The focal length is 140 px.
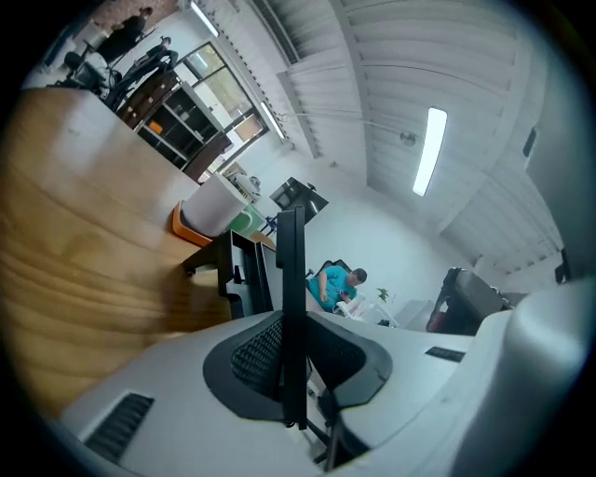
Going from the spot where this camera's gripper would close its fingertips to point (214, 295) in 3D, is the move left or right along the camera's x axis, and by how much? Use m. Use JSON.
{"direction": "left", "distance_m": 0.127}

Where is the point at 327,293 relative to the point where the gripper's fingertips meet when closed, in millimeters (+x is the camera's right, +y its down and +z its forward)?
(348, 662, 1536)

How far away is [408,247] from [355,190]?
1.575 meters

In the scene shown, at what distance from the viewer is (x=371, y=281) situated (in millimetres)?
2093

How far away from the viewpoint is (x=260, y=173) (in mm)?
4274

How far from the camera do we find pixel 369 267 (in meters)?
2.189

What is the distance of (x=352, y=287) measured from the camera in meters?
1.762

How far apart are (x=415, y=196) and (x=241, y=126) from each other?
5.059 meters

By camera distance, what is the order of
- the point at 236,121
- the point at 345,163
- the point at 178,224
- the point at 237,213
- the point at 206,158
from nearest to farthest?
the point at 178,224 < the point at 237,213 < the point at 206,158 < the point at 345,163 < the point at 236,121

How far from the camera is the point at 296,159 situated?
396.7 cm

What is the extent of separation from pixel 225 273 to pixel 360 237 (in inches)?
102.66

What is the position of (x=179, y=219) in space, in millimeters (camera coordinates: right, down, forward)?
(-189, -25, 183)

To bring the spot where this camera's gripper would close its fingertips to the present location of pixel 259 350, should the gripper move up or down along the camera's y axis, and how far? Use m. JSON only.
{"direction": "down", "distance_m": 0.035}

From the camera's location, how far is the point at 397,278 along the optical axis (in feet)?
6.411

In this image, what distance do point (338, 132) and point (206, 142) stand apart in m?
2.442

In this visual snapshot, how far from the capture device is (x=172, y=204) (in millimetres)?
225

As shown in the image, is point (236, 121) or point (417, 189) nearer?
point (417, 189)

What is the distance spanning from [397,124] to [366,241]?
6.310 feet

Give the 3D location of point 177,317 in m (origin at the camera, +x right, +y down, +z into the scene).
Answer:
(-0.125, 0.084, 0.105)

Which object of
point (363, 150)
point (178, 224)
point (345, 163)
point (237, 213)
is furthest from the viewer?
point (345, 163)

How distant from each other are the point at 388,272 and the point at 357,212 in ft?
4.130

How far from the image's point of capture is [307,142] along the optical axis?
3305mm

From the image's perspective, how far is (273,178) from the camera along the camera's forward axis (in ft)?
12.931

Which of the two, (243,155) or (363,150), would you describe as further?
(243,155)

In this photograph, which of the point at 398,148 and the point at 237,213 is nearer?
the point at 237,213

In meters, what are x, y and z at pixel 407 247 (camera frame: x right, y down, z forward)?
(1.877, 0.207, 2.066)

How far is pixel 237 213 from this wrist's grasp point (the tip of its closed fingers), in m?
0.198
